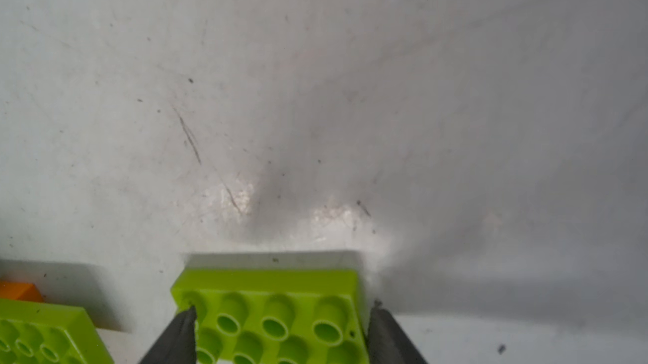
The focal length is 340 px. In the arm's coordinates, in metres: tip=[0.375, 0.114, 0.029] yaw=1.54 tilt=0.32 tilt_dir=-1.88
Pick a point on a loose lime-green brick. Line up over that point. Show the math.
Loose lime-green brick: pixel (283, 285)
Where the gripper would land: (289, 324)
Offset right in the image ~ -0.004 m
Offset up in the image ~ 0.007 m
Image right, in the arm's axes = (cos(yaw), sin(yaw)) = (cos(1.54), sin(1.54)) = (0.031, 1.000)
Image up, in the arm's axes = (-sin(yaw), cos(yaw)) = (-1.000, 0.031)
Move = offset right * image right + offset up * image up = -0.004 * (0.031, 1.000) + 0.007 * (-1.000, 0.031) = (-0.007, -0.004) m
New position = tip + move = (0.375, 0.114) + (-0.007, -0.004) = (0.368, 0.110) m
Length of the move = sqrt((-0.007)**2 + (-0.004)**2) = 0.008 m
Already lined up (within 0.02 m)? 0.008 < 0.02, so yes
